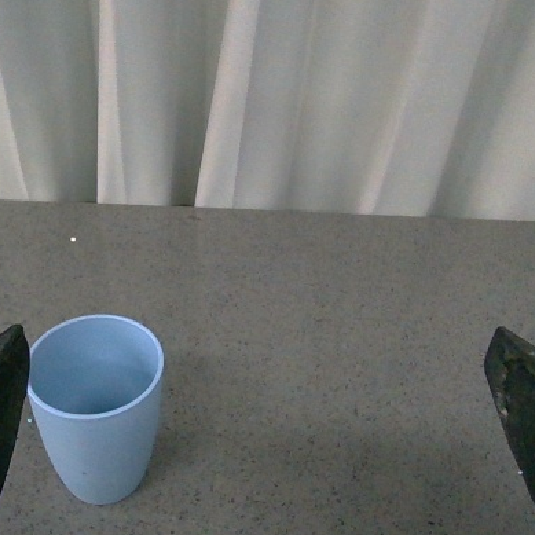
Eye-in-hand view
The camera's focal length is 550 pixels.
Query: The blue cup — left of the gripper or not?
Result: yep
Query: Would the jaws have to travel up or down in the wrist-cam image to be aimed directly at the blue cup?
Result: down
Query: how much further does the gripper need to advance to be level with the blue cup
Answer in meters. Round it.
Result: 0.19
